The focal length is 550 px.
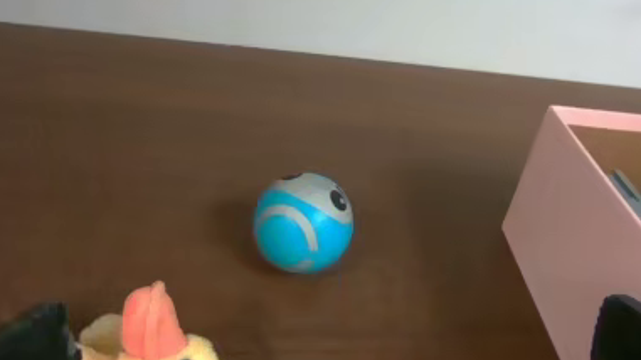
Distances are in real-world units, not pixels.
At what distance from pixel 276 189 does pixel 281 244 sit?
31 millimetres

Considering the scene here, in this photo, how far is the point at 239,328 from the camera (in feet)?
0.980

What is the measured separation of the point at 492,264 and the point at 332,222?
0.125 m

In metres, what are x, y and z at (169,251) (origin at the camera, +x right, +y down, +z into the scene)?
(-0.091, 0.042, 0.337)

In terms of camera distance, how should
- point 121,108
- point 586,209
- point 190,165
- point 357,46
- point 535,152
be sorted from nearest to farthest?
point 586,209 < point 535,152 < point 190,165 < point 121,108 < point 357,46

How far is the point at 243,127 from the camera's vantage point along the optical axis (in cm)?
46.4

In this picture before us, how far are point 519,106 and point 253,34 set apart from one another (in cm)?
30.0

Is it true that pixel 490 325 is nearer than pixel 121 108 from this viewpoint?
Yes

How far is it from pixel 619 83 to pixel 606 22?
8.8 cm

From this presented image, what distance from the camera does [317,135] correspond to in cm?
46.8

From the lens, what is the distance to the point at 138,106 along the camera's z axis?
473mm

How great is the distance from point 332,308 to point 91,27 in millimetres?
446

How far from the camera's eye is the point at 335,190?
31.5cm

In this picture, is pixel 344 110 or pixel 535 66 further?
pixel 535 66

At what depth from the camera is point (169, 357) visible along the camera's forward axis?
0.228 metres

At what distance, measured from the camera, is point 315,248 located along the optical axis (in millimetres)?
305

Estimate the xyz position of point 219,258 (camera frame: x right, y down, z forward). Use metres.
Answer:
(-0.061, 0.047, 0.338)

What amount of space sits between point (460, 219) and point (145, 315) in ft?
0.805

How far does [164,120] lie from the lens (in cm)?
46.0

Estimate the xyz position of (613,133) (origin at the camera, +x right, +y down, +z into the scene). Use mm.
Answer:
(185, -29, 335)

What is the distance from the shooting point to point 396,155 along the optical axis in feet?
1.504

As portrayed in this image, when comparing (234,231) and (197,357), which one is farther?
(234,231)

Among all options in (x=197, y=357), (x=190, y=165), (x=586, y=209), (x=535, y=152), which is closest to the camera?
(x=197, y=357)
